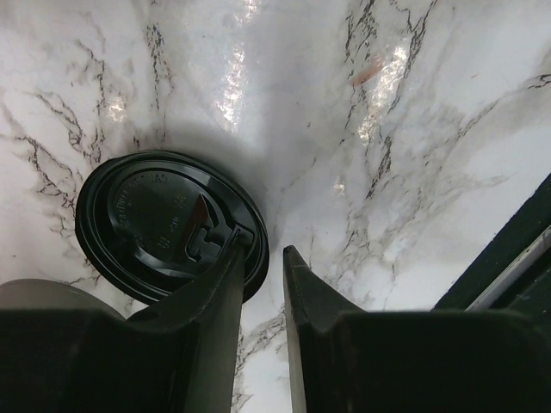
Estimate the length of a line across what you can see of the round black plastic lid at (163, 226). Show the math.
Physical size ≈ 9.2 cm
Opposite edges: (76, 229), (263, 224)
Size in the image = √((263 − 76)² + (229 − 224)²) = 187 px
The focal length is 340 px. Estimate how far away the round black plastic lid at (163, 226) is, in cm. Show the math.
Depth = focal length × physical size / size in the image = 340 × 9.2 / 187 = 16.7 cm
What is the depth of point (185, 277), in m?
0.185
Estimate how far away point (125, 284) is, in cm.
18.0
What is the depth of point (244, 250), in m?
0.152
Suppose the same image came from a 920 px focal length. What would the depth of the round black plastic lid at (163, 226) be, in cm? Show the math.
Depth = focal length × physical size / size in the image = 920 × 9.2 / 187 = 45.3 cm
